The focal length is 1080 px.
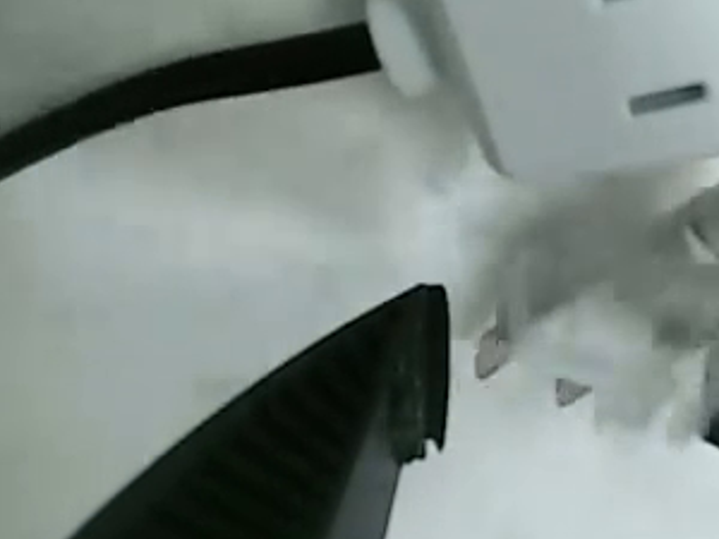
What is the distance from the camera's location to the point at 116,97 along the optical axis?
0.119 metres

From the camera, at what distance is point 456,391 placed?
14.8 cm

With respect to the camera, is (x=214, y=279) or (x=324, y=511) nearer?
(x=324, y=511)

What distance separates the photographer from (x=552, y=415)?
148mm

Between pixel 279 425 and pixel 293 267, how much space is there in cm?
3.2

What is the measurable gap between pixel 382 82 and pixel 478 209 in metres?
0.020

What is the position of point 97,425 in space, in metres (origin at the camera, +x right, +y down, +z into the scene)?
(-0.036, 0.021, 0.161)

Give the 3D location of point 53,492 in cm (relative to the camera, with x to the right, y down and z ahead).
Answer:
(-4.4, 3.2, 17.1)

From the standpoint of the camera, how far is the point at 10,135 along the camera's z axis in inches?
4.98

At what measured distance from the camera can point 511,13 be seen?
90 mm

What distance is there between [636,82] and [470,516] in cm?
9.0

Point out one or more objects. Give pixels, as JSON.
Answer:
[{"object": "blurred white two-prong plug", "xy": [629, 319]}]

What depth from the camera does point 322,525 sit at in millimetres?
97

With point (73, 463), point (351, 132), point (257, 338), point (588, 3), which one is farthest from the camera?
point (73, 463)

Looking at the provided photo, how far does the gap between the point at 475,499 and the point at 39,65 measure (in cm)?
8.5

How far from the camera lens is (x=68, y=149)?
0.428 ft

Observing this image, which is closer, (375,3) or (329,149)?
(375,3)

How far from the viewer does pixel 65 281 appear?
14.4 cm
